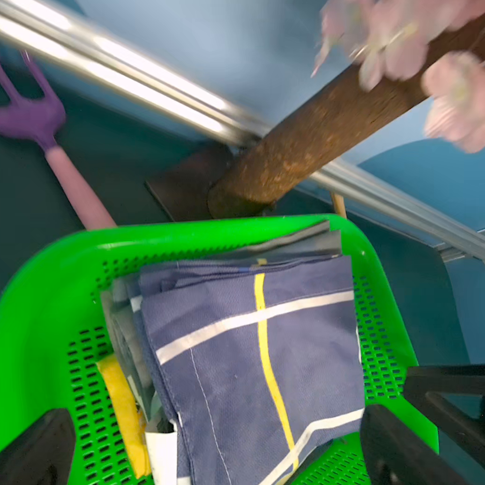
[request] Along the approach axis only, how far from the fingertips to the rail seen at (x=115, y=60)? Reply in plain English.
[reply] The forward offset of the rail seen at (x=115, y=60) from the gripper's fingertips along the gripper's axis is 23.8 cm.
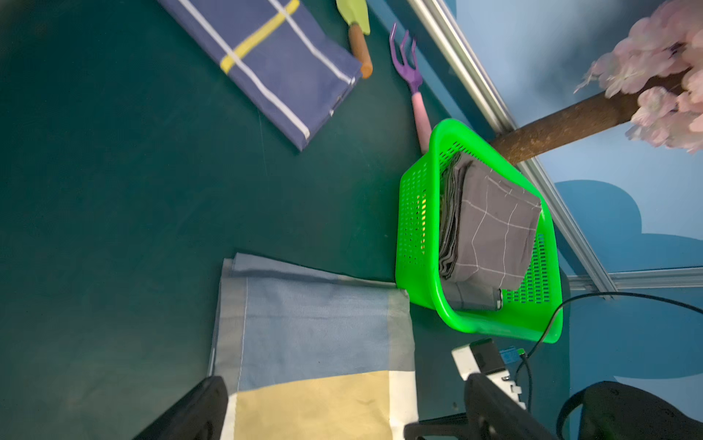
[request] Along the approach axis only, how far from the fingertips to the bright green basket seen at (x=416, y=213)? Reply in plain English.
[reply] The forward offset of the bright green basket seen at (x=416, y=213) from the gripper's fingertips along the gripper's axis is 22.0 cm.
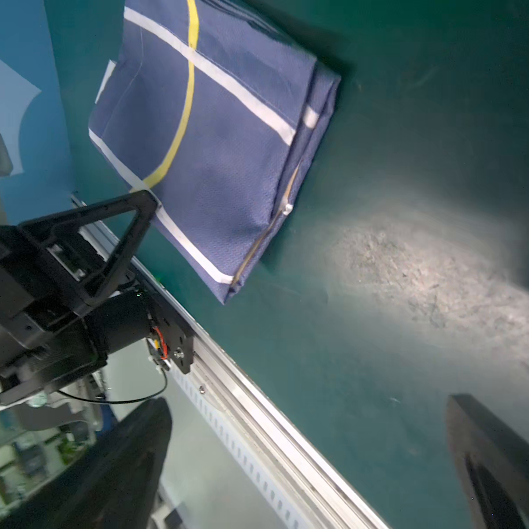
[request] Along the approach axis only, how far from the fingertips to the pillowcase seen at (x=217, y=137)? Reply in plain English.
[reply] The forward offset of the pillowcase seen at (x=217, y=137) from the gripper's fingertips along the gripper's axis is 15.0 cm.
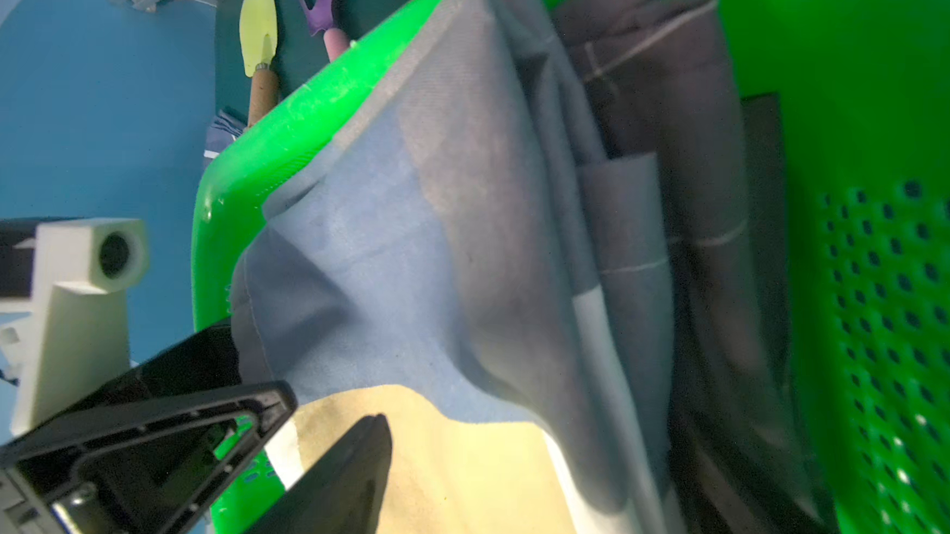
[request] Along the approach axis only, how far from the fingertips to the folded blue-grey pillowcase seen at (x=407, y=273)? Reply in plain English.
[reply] The forward offset of the folded blue-grey pillowcase seen at (x=407, y=273) from the gripper's fingertips along the gripper's axis is 3.7 cm.
